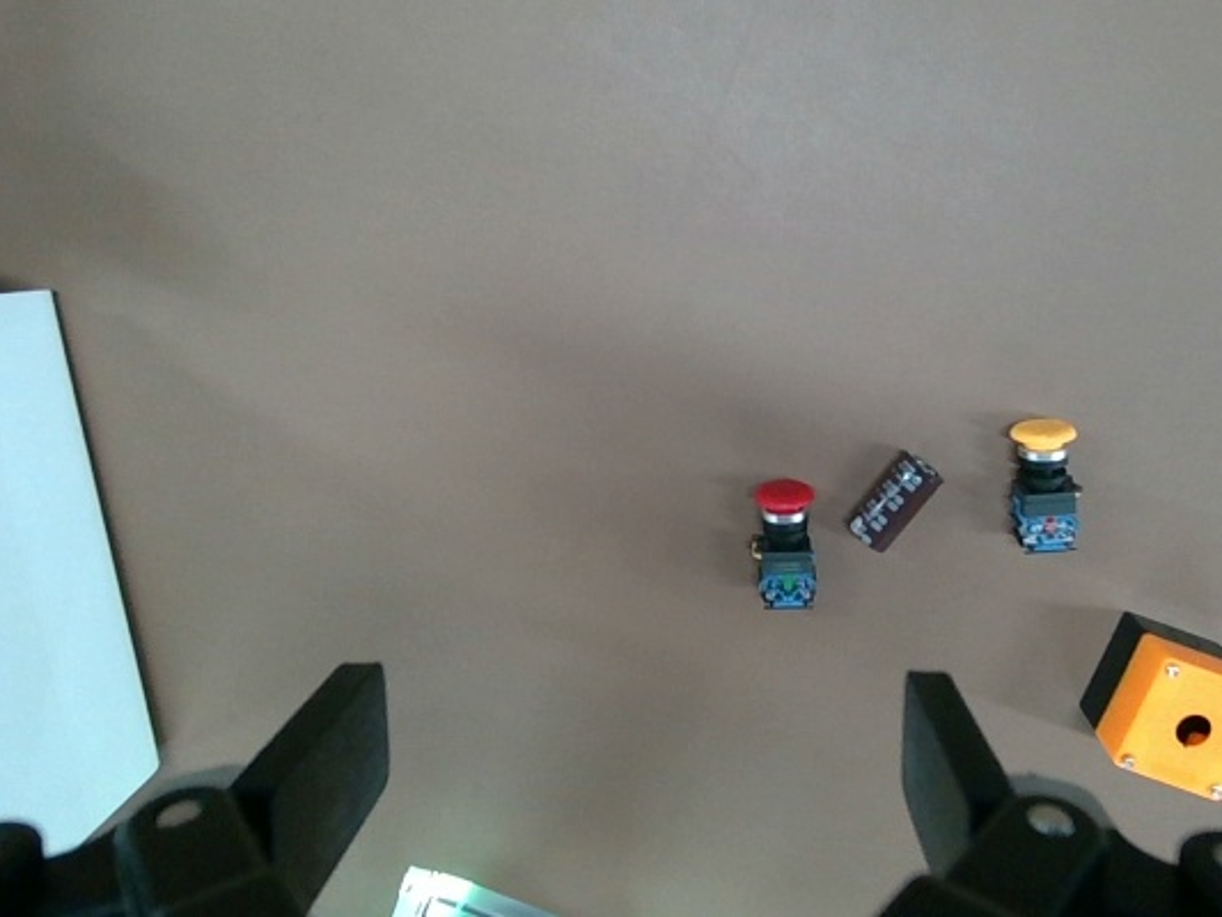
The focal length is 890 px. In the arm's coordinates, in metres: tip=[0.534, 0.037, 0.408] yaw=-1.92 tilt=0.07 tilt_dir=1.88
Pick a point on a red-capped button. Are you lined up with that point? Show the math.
Red-capped button: at (780, 498)
Spot straight below the gripper: (725, 360)
Offset right in the image ~ 0.034 m
Offset up in the image ~ -0.082 m
Image right, in the arm's axes = (cos(yaw), sin(yaw)) = (cos(-1.92), sin(-1.92)) = (-0.342, -0.940)
Image up, in the arm's axes = (-sin(yaw), cos(yaw)) = (0.940, -0.342)
Move = offset right * image right + offset up * image up = 0.034 * (-0.342, -0.940) + (-0.082) * (0.940, -0.342) = (-0.089, -0.004) m
New position = tip + move = (0.534, 0.037) + (-0.089, -0.004) = (0.445, 0.033) m
Length of the move = sqrt((-0.089)**2 + (-0.004)**2) = 0.089 m
Lined up (within 0.02 m)? 0.089 >= 0.02, so no
